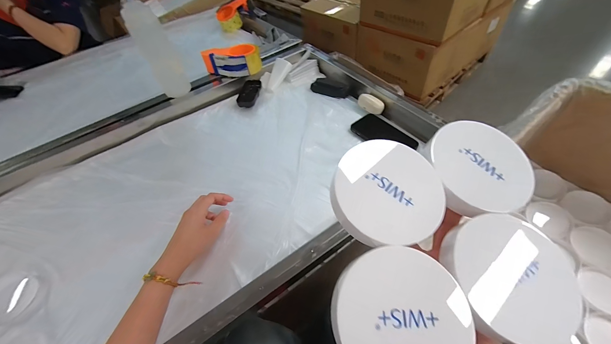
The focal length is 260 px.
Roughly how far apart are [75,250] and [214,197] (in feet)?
0.92

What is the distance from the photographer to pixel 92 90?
0.92 m

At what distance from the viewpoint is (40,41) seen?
3.332 ft

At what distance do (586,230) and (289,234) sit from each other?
620 mm

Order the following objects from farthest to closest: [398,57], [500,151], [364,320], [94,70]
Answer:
[398,57]
[94,70]
[500,151]
[364,320]

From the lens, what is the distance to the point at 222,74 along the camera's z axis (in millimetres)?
768

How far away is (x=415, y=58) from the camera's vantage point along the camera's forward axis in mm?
1452

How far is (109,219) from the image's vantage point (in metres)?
0.50

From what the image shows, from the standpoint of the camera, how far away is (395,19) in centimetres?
143.5

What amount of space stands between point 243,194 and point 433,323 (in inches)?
17.29

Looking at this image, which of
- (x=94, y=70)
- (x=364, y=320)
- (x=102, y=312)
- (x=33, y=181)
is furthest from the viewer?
(x=94, y=70)

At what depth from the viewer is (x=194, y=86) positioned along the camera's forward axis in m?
0.76

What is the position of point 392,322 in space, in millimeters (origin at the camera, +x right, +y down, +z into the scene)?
(48, 83, 142)

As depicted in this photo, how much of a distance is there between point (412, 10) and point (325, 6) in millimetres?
792

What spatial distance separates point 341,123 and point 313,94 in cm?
15.8

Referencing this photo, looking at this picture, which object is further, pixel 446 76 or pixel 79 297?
pixel 446 76

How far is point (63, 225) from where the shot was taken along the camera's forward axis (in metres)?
0.52

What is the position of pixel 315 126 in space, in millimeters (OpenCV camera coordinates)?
(26, -114, 639)

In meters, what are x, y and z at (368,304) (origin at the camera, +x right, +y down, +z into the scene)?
(0.035, 0.075, 0.145)

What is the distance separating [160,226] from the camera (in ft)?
1.62

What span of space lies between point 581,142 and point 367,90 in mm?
457

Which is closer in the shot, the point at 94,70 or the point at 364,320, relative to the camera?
the point at 364,320

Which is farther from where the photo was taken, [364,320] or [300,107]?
[300,107]
